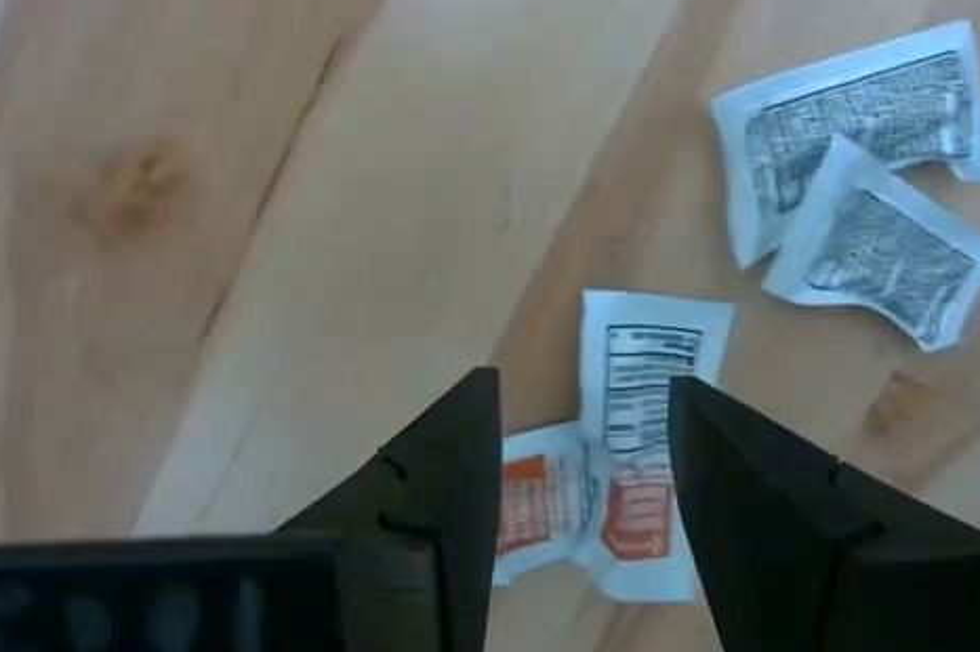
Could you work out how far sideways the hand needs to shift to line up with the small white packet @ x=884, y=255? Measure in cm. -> 6.4 centimetres to the right
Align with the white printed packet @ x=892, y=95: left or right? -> right
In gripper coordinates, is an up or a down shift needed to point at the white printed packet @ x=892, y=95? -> up
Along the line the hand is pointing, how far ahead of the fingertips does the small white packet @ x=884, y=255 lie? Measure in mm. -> around 40 millimetres
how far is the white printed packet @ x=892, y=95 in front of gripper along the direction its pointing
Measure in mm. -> around 41 millimetres
